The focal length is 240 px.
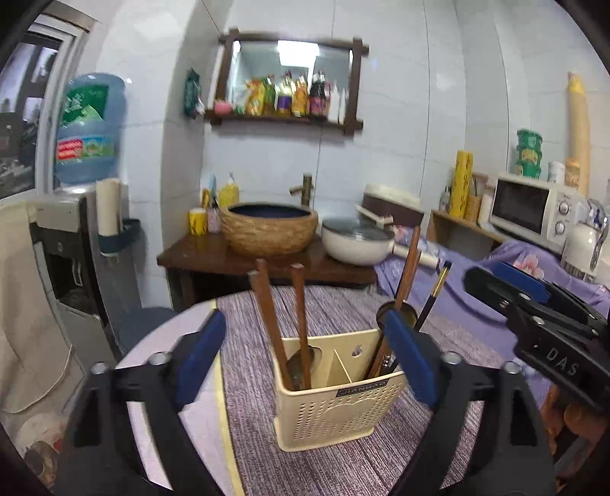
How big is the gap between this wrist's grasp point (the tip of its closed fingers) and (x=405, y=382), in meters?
0.162

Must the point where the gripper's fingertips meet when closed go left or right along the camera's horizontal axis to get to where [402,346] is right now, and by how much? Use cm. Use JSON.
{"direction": "right", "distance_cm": 4.3}

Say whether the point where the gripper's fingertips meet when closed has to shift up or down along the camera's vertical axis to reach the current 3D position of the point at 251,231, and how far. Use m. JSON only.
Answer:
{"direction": "up", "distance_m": 0.086}

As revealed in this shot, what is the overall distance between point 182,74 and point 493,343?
144.8cm

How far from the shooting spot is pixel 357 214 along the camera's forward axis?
119.9 cm

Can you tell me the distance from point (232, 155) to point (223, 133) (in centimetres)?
12.8

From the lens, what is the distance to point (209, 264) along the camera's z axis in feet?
2.436

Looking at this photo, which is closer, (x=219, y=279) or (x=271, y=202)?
(x=219, y=279)

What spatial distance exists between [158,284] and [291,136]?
904mm

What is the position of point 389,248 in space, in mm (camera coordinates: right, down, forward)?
(300, 8, 798)

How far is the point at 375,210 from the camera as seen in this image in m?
0.972

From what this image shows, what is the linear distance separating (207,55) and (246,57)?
0.220 m

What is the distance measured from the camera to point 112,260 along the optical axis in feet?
1.897

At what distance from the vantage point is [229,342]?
394mm

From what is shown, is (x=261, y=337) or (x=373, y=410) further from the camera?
(x=261, y=337)

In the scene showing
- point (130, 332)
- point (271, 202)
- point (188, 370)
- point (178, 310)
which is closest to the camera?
point (188, 370)

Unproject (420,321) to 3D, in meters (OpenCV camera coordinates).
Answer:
(0.121, 0.079, 0.217)

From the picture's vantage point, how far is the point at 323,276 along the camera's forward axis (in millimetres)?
768

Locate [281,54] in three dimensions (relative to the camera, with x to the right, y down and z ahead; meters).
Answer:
(-0.123, -0.982, 0.902)

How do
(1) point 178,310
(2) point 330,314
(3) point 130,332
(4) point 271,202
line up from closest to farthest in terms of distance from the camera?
(2) point 330,314
(3) point 130,332
(1) point 178,310
(4) point 271,202

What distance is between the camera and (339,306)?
1.850 feet

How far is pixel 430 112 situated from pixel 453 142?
0.755 feet

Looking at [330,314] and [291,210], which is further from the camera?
[291,210]

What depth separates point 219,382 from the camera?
0.306 m

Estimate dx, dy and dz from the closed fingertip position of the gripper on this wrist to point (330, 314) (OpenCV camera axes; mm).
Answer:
(59, 123, 403)

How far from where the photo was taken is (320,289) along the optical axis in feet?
2.097

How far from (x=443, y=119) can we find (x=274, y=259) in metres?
1.224
